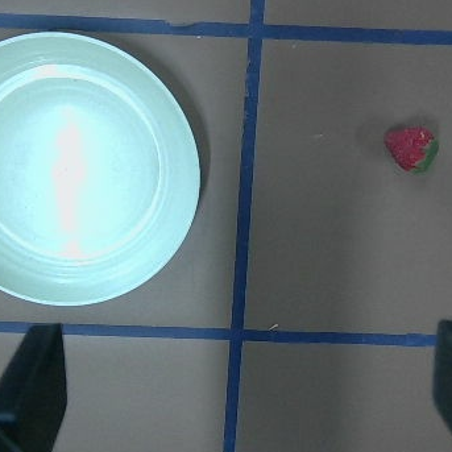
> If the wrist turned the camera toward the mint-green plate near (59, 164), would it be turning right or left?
left
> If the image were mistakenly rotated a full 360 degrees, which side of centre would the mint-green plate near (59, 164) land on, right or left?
left
